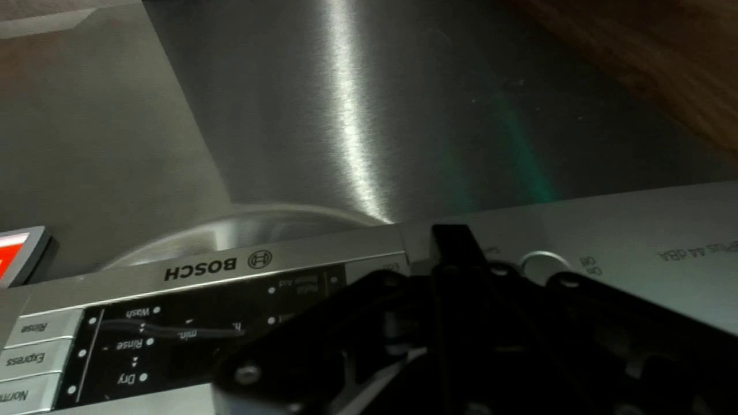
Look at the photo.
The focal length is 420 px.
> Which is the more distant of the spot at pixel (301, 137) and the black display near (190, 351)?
My answer is the spot at pixel (301, 137).
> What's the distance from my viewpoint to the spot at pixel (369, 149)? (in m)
Depth: 0.298 metres.
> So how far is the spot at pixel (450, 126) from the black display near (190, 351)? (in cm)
Close to 22.5 centimetres.
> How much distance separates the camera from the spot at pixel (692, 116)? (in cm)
30.1 centimetres.
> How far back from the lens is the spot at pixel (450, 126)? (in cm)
Looks like 31.1 centimetres.
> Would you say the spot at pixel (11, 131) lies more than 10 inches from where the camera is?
Yep
